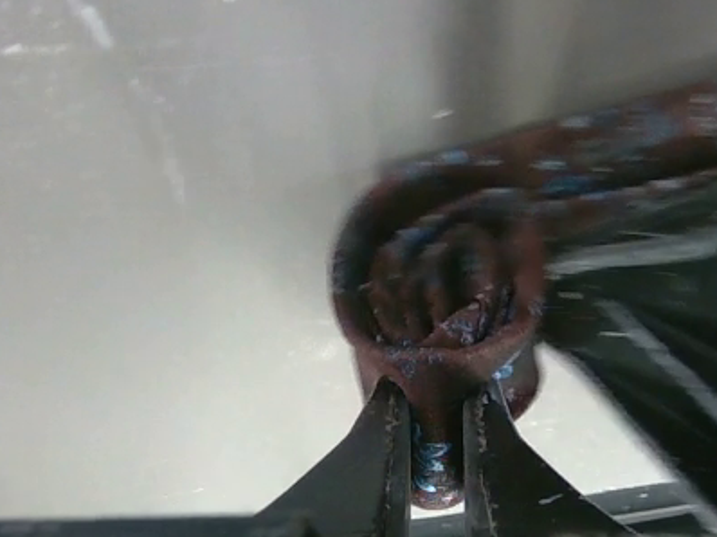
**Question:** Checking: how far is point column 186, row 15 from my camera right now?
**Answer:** Close to 14.9 centimetres.

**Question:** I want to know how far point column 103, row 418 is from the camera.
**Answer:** The camera is 20.2 centimetres from point column 103, row 418.

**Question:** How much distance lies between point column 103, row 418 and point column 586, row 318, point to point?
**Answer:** That's roughly 13.6 centimetres.

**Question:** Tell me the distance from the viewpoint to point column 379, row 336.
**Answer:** Around 13.4 centimetres.

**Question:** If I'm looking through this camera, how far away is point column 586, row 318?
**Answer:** Approximately 14.4 centimetres.

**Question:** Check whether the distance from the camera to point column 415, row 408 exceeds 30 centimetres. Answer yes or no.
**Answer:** no

